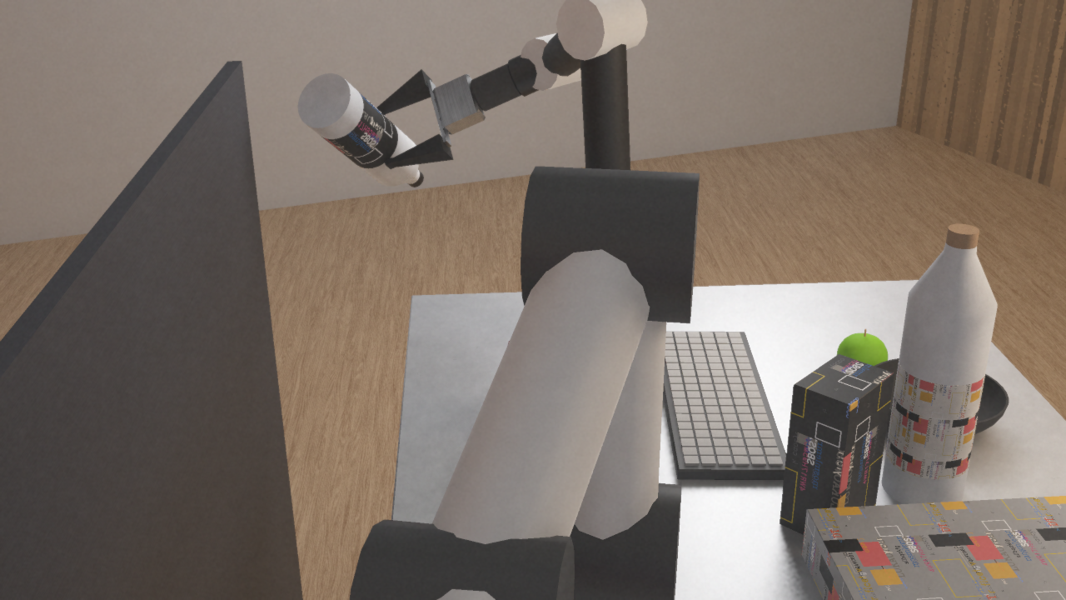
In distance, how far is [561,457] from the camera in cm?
70.8

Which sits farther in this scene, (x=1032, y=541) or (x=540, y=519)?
(x=1032, y=541)

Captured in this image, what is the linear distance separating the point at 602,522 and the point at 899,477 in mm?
523

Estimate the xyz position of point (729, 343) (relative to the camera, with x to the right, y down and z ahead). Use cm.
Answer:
(27.1, 6.0, 157.6)

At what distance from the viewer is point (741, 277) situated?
346.2 centimetres

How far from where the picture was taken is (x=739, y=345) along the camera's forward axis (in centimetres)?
156.9

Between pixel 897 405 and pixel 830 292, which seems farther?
pixel 830 292

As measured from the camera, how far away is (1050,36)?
4.08m

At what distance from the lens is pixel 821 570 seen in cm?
111.0

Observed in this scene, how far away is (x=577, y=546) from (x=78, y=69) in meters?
3.26

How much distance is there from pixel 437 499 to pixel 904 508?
0.49 metres

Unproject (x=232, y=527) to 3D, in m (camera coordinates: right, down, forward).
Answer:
(-0.385, 0.291, 1.463)

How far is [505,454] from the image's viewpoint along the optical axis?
702 millimetres

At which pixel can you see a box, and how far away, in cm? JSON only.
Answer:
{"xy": [835, 438], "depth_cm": 113.7}

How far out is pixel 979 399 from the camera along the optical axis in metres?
1.21

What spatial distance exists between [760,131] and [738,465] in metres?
3.57

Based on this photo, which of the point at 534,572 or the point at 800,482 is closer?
the point at 534,572

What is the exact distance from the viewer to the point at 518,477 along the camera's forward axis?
2.274ft
